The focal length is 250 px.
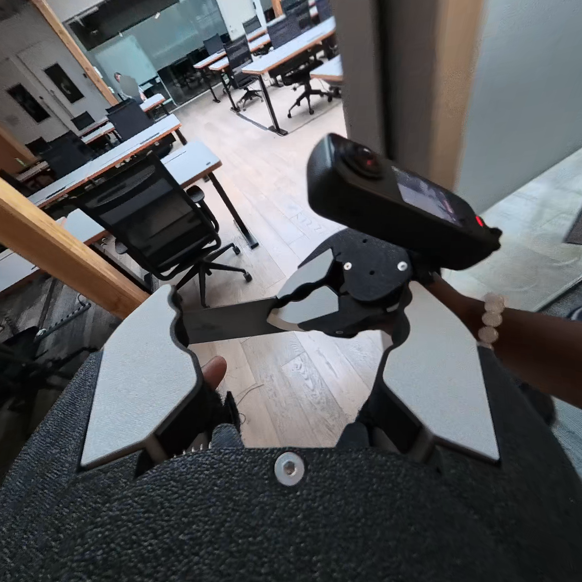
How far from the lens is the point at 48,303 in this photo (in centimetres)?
285.4

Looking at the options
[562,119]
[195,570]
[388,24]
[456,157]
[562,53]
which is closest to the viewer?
[195,570]

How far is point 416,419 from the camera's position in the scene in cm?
6.1

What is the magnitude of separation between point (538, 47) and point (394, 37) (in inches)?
13.47

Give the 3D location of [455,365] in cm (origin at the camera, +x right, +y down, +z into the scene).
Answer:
(4.9, 2.2, 7.5)

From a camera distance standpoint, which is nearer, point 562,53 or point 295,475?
point 295,475

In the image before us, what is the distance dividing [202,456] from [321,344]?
139.4 cm

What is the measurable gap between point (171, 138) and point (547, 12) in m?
3.607

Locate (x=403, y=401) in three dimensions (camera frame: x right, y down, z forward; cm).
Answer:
(2.9, 2.9, 6.5)

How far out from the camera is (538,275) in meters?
1.264

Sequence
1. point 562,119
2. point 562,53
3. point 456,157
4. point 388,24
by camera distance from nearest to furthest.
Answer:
1. point 388,24
2. point 456,157
3. point 562,53
4. point 562,119

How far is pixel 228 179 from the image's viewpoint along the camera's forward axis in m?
3.256

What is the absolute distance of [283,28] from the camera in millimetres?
3432

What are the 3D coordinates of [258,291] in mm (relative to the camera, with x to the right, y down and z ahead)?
(-233, 12, 1825)

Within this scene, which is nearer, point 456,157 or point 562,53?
point 456,157

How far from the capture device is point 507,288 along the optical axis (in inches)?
50.48

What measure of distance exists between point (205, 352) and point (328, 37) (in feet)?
12.968

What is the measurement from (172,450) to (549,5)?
62.3 cm

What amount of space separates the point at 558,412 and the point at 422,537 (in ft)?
4.489

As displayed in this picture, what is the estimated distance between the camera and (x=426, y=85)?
212mm

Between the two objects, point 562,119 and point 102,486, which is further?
point 562,119

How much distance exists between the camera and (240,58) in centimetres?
452.2

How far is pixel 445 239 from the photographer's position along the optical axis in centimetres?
13.3
